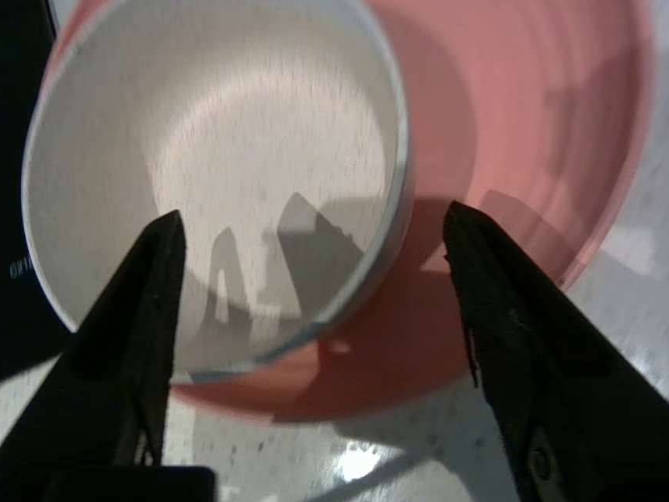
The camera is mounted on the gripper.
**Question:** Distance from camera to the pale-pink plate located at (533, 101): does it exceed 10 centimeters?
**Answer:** yes

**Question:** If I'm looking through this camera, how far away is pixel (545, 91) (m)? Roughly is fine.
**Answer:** 0.17 meters

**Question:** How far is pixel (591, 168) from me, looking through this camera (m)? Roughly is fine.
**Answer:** 0.16 meters

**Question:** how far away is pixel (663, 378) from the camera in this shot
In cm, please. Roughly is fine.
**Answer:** 15 centimeters

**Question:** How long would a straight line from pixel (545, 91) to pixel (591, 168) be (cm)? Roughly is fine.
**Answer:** 3 centimeters

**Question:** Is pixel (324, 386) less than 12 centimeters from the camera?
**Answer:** no

